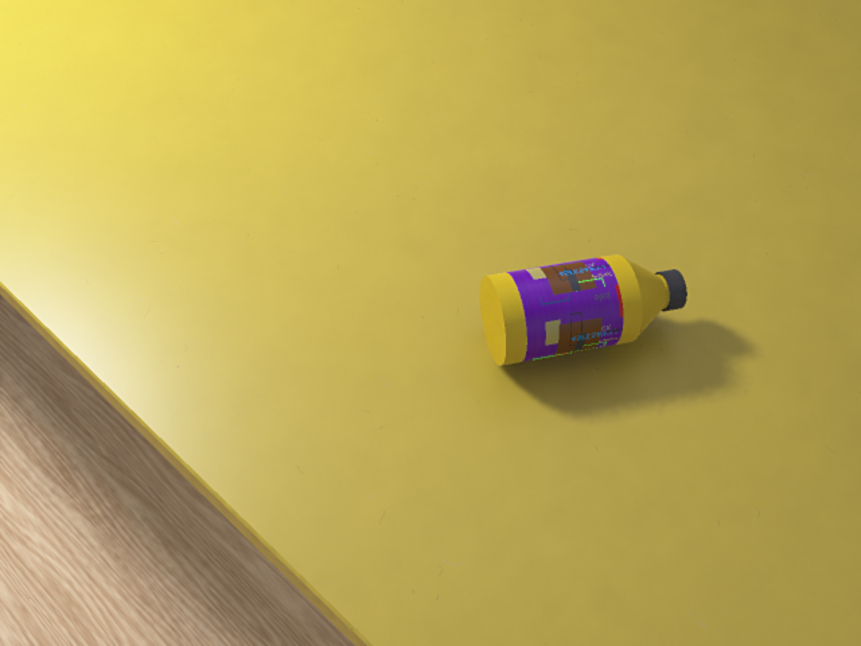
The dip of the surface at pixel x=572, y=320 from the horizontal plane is 56 degrees.
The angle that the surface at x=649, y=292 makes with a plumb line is 41 degrees.
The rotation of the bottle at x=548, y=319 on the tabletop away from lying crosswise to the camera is 13 degrees.
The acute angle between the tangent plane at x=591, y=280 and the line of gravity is 81 degrees.
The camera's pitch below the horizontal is 50 degrees.
